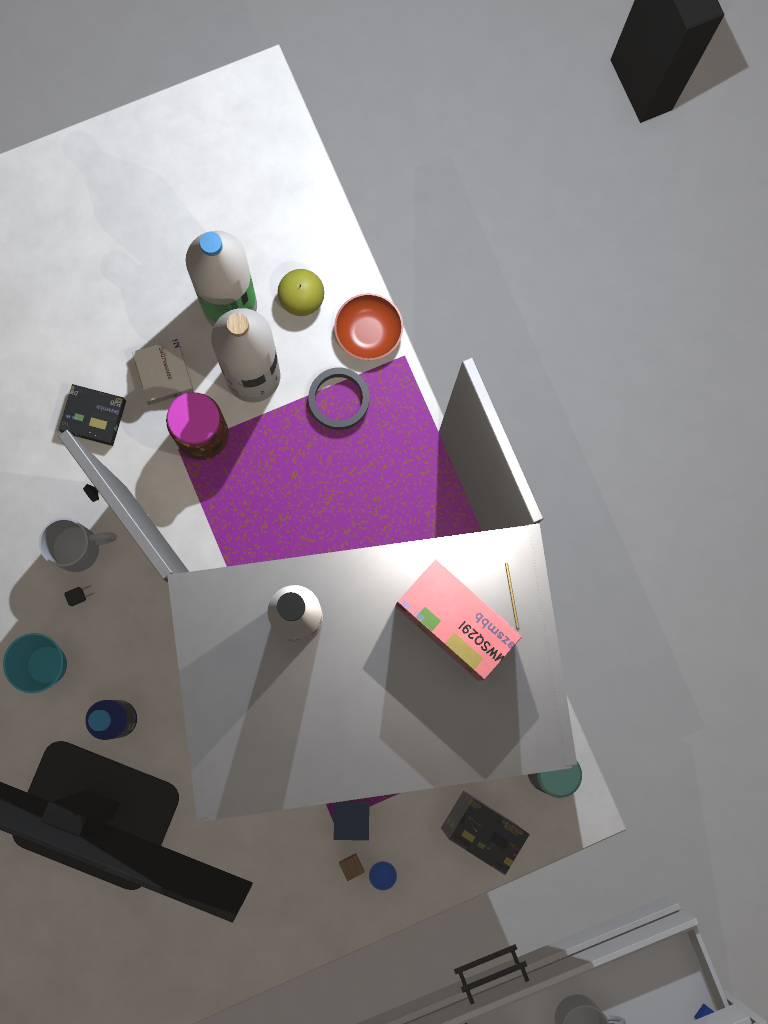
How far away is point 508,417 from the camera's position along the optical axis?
3158 mm

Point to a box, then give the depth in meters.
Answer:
(458,621), 1.621 meters

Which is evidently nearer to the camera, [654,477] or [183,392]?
[183,392]

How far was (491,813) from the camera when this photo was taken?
6.427 feet

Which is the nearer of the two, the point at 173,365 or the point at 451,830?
the point at 451,830

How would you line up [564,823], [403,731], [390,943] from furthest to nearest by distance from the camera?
[390,943], [564,823], [403,731]

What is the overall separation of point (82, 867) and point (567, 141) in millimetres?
2024

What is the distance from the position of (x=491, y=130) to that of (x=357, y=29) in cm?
40.0

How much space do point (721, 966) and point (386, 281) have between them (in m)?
1.694

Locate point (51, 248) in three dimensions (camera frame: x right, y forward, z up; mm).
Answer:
(-537, 2237, 426)

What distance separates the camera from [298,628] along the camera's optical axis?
1.535m

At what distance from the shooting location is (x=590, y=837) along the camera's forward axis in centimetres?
213.4

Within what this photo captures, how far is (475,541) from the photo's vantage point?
5.633ft

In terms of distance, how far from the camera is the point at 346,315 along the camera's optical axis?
2.223 m

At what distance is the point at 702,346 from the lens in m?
3.192

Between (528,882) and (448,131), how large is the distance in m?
1.723

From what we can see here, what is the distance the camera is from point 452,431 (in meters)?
2.066

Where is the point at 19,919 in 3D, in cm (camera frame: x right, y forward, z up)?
(-55.2, 209.6, -61.7)
